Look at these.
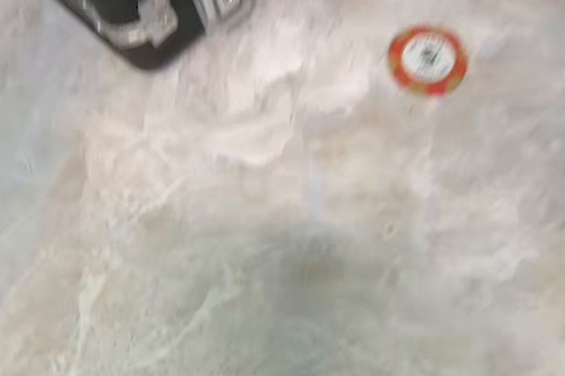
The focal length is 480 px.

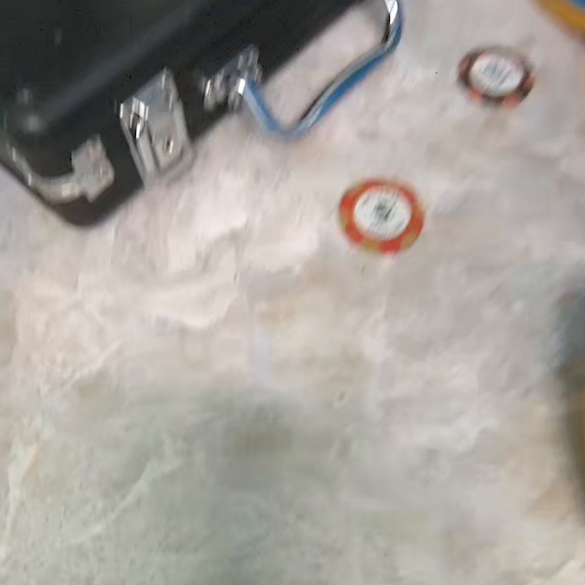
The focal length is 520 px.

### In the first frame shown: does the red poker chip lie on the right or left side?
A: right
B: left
A: right

